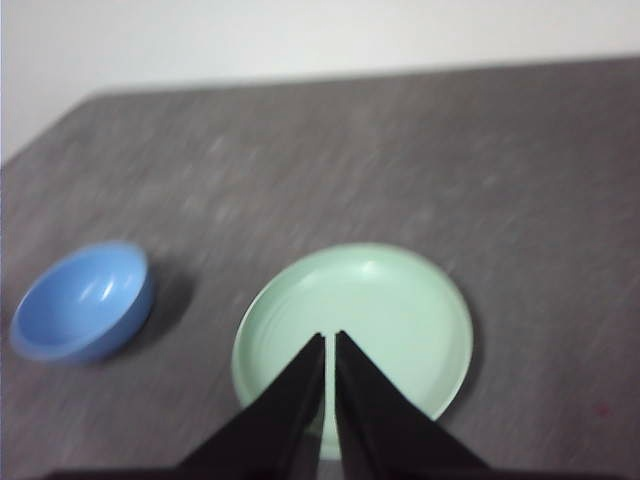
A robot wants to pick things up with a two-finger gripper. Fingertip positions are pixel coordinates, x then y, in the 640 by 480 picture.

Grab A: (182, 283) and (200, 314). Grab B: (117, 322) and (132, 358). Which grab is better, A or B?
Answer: B

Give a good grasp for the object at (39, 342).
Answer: [[19, 375], [84, 316]]

